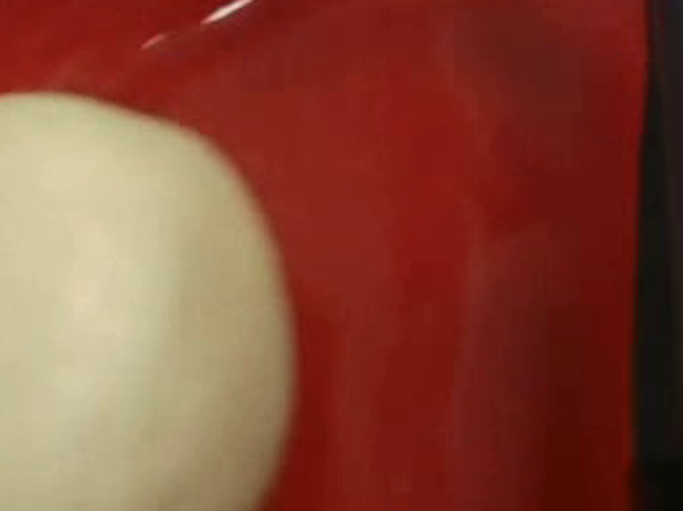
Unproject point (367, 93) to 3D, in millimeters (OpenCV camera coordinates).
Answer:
(5, -30, 298)

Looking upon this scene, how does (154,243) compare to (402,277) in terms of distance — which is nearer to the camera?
(154,243)

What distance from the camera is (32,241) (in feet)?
0.764

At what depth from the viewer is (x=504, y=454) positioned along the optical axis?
0.268 metres

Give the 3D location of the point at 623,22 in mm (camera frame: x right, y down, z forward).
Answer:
(52, -43, 291)

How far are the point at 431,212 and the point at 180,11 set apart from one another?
64 mm

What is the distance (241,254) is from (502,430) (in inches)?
2.22

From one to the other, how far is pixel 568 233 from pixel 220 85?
0.242 ft

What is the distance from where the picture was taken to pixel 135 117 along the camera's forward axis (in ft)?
0.837

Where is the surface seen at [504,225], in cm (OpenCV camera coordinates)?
(2.9, -0.5, 28.3)

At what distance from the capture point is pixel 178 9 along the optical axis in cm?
30.8

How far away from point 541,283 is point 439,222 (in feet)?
0.073

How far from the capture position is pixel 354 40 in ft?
0.994

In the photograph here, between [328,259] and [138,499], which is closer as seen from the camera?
[138,499]

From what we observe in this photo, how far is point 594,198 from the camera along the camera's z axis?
0.281m

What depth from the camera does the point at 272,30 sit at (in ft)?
1.009

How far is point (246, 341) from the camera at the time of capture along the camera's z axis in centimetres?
24.4

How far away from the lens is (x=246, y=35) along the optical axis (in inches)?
12.12

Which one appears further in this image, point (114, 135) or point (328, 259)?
point (328, 259)

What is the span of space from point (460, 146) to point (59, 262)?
87mm

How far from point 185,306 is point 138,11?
3.53 inches
